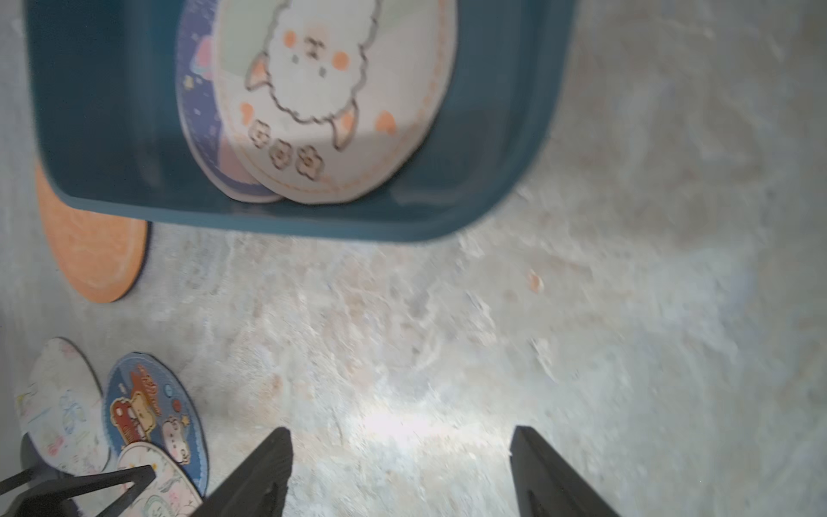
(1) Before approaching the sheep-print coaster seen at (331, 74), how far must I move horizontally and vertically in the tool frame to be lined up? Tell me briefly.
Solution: Move 48 millimeters to the left and 110 millimeters up.
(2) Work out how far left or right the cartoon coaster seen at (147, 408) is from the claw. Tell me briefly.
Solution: Should be 297 millimeters to the left.
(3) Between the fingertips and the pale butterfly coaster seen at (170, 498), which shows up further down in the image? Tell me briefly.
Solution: The pale butterfly coaster seen at (170, 498) is further down in the image.
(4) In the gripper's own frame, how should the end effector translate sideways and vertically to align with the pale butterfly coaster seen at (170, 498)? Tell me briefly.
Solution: Move 272 millimeters to the left and 284 millimeters down.
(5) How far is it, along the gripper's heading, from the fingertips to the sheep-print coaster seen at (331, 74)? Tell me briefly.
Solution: 158 millimeters.
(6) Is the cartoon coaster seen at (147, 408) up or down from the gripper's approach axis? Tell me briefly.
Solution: Move the gripper down.
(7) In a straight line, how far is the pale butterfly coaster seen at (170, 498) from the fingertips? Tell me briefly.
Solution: About 413 millimeters.
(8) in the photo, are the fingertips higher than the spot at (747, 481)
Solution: Yes.
